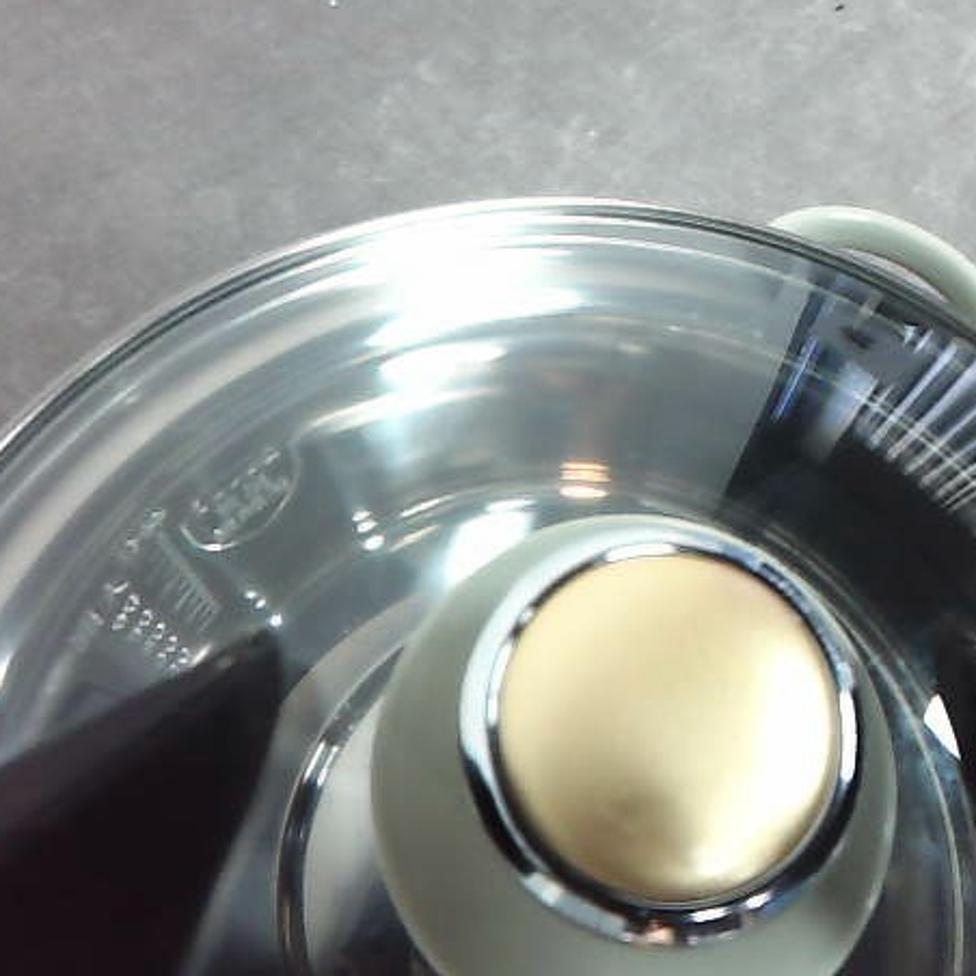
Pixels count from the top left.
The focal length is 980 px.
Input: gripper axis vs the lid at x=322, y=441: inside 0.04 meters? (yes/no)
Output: no
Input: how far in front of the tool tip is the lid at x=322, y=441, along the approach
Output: approx. 3.0 inches
